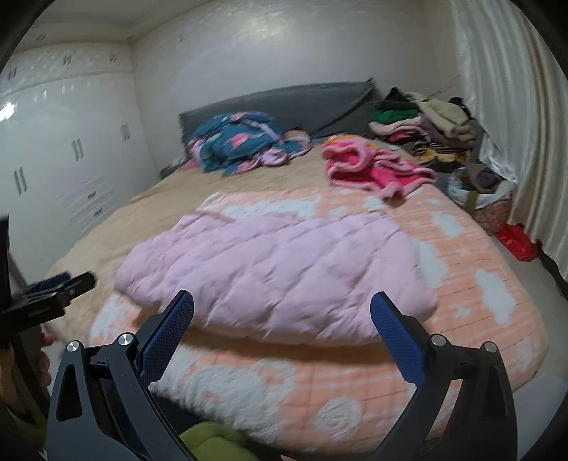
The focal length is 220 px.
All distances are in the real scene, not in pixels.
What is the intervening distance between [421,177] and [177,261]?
0.978 metres

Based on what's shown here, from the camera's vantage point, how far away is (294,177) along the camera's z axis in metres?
1.054

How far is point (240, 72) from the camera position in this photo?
6.336 ft

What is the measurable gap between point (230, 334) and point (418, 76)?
2773mm

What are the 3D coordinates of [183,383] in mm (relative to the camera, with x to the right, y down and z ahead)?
(-167, 252, 271)

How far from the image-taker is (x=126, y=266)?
34.9cm

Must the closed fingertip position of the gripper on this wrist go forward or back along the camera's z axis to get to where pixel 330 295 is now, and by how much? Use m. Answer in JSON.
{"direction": "forward", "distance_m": 0.142}

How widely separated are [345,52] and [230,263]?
249.3 centimetres

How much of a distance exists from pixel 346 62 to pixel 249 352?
100.86 inches

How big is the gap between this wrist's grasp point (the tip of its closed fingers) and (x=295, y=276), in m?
0.174

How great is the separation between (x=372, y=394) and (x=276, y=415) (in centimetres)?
13.7

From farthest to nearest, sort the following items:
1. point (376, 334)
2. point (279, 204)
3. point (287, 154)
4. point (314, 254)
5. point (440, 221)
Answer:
point (287, 154) > point (279, 204) > point (440, 221) > point (314, 254) > point (376, 334)

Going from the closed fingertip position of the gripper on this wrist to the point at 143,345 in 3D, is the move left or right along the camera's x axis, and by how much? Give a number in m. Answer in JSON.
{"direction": "left", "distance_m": 0.058}

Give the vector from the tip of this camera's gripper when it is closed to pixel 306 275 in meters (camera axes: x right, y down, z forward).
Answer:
(0.032, 0.023, 0.170)

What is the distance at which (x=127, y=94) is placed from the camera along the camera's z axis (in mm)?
1930

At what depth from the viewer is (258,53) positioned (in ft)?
5.884

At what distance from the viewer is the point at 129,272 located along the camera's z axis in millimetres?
338

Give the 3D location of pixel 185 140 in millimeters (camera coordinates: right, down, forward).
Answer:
(-1135, -1076, 2201)

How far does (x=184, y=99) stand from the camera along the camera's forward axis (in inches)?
84.09

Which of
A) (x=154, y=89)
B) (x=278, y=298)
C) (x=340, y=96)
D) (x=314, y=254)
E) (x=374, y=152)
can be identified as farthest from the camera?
(x=154, y=89)

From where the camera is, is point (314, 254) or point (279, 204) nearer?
point (314, 254)

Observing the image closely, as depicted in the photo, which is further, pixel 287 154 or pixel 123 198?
pixel 123 198

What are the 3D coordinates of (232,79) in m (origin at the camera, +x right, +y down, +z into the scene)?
(-0.574, -1.745, 1.986)

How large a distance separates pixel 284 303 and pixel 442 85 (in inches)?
110.28

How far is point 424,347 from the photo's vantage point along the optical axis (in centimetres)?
6.3

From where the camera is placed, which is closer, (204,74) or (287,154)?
(287,154)

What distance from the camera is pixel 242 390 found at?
0.257 meters
